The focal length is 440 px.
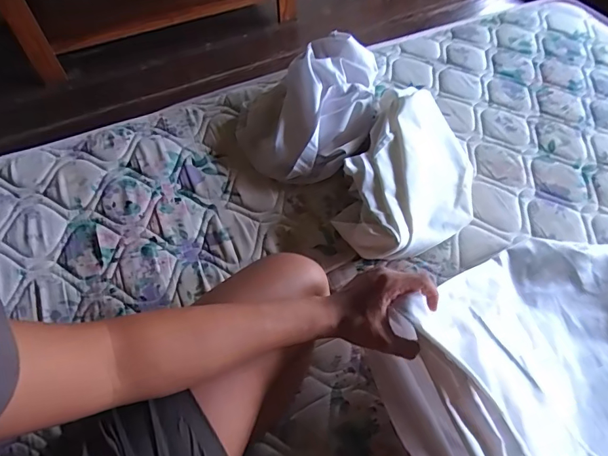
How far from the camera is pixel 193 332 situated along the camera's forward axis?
1.452 feet

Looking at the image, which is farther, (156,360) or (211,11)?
(211,11)

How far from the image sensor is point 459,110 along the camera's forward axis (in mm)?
949

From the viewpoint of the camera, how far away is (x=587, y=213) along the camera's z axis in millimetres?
777

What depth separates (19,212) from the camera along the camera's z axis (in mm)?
785

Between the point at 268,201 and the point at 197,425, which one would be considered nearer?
the point at 197,425

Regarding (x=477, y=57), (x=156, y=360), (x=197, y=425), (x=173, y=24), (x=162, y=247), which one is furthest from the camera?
(x=173, y=24)

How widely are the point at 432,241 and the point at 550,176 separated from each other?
0.317 m

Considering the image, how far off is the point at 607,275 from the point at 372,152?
1.381 feet

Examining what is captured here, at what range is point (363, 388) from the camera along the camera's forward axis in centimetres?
61.9

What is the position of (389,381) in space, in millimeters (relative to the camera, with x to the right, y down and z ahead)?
(103, 184, 527)

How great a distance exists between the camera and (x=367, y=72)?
0.922 m

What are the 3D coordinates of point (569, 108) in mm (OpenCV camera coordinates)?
(574, -258, 936)

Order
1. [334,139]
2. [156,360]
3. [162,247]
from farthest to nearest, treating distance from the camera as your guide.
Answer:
[334,139] → [162,247] → [156,360]

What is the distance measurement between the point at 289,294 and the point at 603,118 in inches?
32.16

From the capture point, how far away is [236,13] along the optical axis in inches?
81.87

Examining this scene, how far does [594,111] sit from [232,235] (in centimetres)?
81.6

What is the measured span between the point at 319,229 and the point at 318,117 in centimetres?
23.1

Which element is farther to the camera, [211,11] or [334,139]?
[211,11]

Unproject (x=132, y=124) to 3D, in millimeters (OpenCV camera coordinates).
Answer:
(-357, -215, 918)

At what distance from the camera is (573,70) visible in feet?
3.332

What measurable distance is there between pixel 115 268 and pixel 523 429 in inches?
24.01

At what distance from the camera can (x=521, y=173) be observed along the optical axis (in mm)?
832
